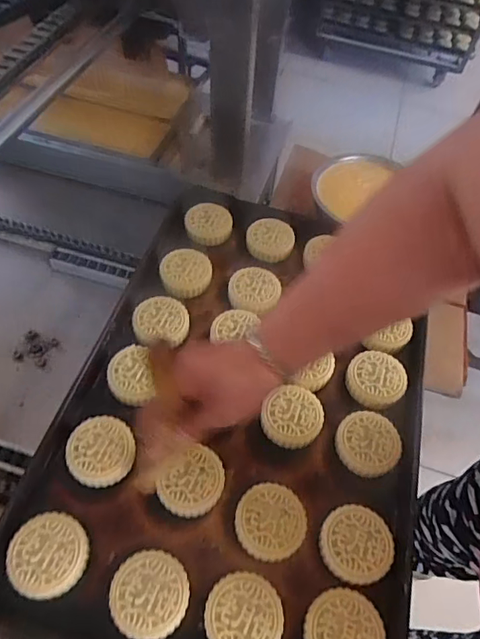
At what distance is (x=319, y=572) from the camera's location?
47.4cm

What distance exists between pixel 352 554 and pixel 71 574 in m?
0.271

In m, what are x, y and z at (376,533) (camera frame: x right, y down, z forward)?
(0.139, 0.218, 0.476)

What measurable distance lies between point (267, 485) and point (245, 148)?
0.649 metres

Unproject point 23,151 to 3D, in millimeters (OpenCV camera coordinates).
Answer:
(-367, -285, 792)

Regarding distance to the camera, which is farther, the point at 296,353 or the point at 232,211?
the point at 232,211

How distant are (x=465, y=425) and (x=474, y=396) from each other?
0.117m

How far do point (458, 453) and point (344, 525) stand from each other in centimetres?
92.3

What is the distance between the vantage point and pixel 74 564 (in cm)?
44.3

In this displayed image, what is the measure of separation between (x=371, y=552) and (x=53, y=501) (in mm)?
327

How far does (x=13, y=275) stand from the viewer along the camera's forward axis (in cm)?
74.2

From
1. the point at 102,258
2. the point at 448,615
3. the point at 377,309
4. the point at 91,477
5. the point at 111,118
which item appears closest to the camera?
the point at 377,309

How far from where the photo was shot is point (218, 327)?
0.608 metres

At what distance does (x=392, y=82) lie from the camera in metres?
2.545

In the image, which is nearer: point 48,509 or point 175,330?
point 48,509

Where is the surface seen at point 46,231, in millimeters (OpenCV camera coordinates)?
(-297, -134, 715)

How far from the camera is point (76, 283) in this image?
2.378 ft

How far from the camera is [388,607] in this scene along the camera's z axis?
1.474 feet

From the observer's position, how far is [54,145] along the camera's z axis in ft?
2.545

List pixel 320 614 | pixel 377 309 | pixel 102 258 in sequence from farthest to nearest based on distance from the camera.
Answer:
pixel 102 258 → pixel 320 614 → pixel 377 309

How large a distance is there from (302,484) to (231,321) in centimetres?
21.8

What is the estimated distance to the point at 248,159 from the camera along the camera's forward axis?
919 mm

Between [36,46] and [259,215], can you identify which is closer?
[36,46]
